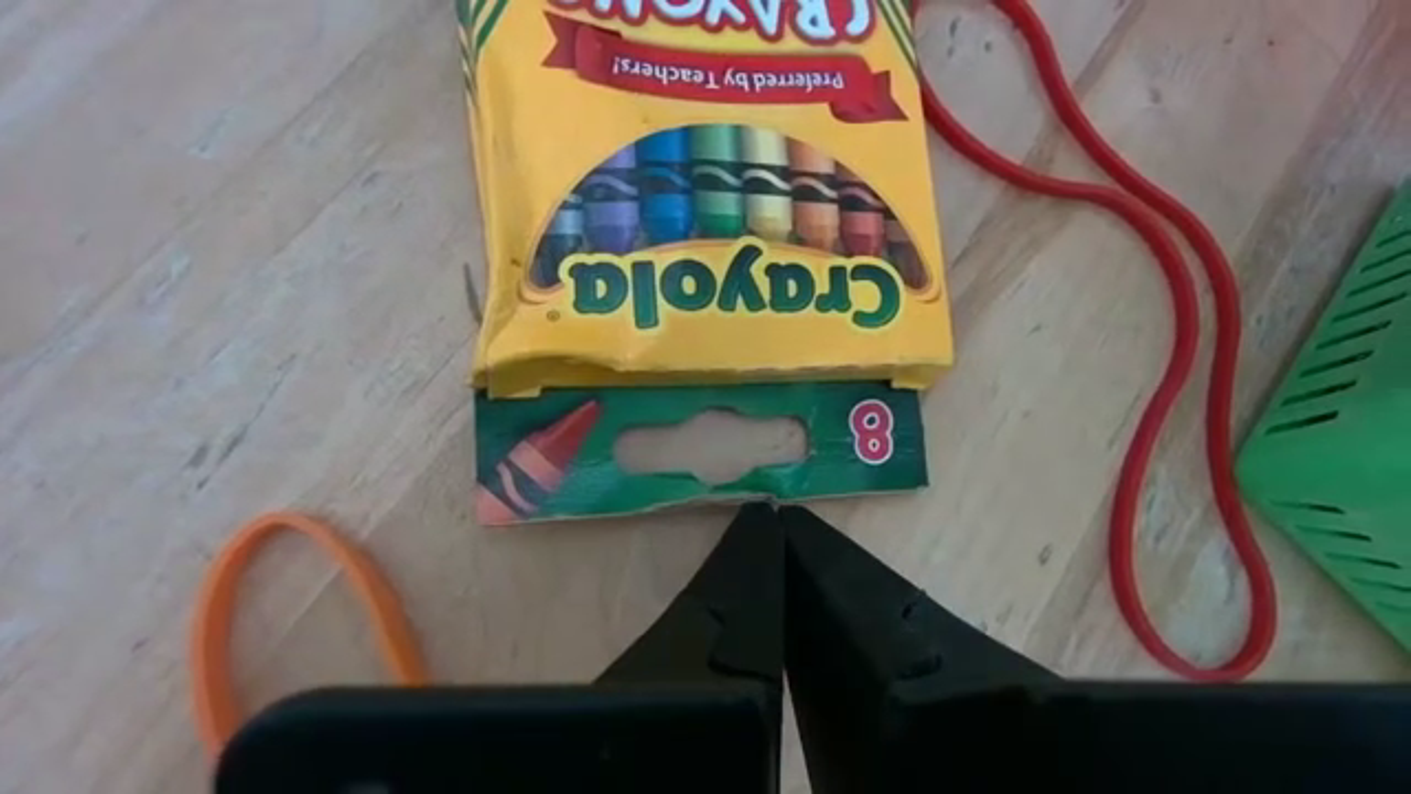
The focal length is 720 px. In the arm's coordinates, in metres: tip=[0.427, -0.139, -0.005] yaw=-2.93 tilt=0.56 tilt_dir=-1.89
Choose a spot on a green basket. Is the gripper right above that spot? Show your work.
Green basket: pixel (1345, 442)
Going straight down, the gripper lands at: (777, 528)
Gap right in the image ≈ 0.080 m
Gap up in the image ≈ 0.012 m
Image right, in the arm's axes = (cos(yaw), sin(yaw)) = (cos(-2.93), sin(-2.93)) = (-0.978, -0.210)
Image up, in the arm's axes = (-sin(yaw), cos(yaw)) = (0.210, -0.978)
Move = gap right × image right + gap up × image up = 0.080 × (-0.978, -0.210) + 0.012 × (0.210, -0.978) = (-0.076, -0.029) m
New position = tip + move = (0.427, -0.139) + (-0.076, -0.029) = (0.351, -0.168) m
Distance to move = √((-0.076)² + (-0.029)²) = 0.081 m
Lined up (within 0.02 m)? 0.081 ≥ 0.02, so no
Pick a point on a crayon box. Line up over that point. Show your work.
Crayon box: pixel (704, 210)
Going straight down, the gripper lands at: (777, 528)
Gap right in the image ≈ -0.016 m
Gap up in the image ≈ 0.042 m
Image right, in the arm's axes = (cos(yaw), sin(yaw)) = (cos(-2.93), sin(-2.93)) = (-0.978, -0.210)
Image up, in the arm's axes = (-sin(yaw), cos(yaw)) = (0.210, -0.978)
Move = gap right × image right + gap up × image up = -0.016 × (-0.978, -0.210) + 0.042 × (0.210, -0.978) = (0.024, -0.038) m
New position = tip + move = (0.427, -0.139) + (0.024, -0.038) = (0.451, -0.177) m
Distance to move = √(0.024² + (-0.038)²) = 0.045 m
Lined up already (within 0.02 m)? 0.045 ≥ 0.02, so no
